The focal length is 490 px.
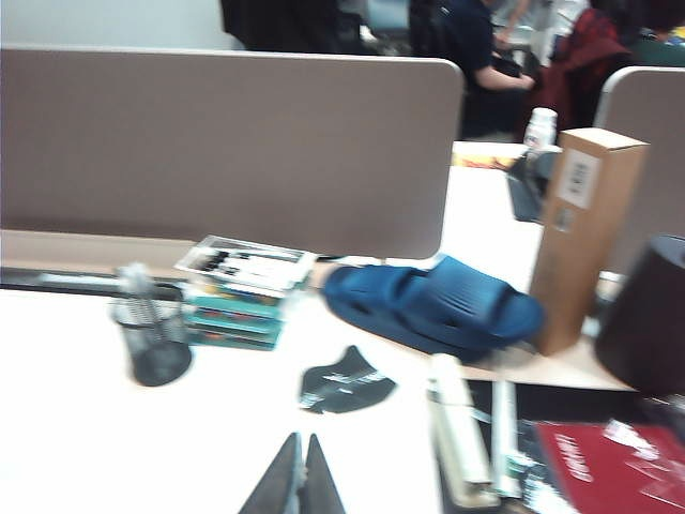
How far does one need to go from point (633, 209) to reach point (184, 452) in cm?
68.5

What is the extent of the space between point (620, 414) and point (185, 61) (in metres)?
0.718

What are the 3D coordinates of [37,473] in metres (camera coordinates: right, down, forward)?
(-0.319, 0.224, 0.499)

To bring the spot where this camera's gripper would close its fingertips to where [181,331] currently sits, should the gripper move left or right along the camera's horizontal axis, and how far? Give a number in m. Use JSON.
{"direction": "left", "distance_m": 0.203}

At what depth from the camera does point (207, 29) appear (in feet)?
7.156

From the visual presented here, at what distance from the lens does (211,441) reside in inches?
21.10

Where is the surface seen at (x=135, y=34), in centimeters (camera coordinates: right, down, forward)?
(-96.4, -99.7, 221.2)

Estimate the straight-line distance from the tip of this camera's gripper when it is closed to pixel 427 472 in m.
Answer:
0.459

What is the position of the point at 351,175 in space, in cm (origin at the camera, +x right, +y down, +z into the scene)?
(0.5, -12.5, 75.4)

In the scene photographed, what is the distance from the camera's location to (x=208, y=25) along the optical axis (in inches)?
85.57

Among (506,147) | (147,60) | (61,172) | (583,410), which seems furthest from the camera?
(506,147)

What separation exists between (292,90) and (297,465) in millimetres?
670

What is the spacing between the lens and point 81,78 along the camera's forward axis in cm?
71.3

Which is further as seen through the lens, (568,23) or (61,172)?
(568,23)

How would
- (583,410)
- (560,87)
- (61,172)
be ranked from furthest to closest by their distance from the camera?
1. (560,87)
2. (61,172)
3. (583,410)

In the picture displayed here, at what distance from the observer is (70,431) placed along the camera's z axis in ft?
1.797

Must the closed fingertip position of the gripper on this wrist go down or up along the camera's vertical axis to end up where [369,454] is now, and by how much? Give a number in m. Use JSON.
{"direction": "down", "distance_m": 0.176}

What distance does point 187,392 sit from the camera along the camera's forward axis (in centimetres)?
59.7

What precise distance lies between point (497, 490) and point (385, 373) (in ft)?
0.641

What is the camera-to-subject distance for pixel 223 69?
68.8 cm

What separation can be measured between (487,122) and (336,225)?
2172 millimetres

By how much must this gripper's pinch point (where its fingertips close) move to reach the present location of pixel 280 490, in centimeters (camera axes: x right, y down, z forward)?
(-0.2, 0.1, -1.7)

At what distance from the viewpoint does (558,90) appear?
151.1 centimetres

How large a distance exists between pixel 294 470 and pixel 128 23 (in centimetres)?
255.5

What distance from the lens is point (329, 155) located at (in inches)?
29.16

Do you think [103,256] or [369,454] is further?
[103,256]

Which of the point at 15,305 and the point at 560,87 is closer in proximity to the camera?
the point at 15,305
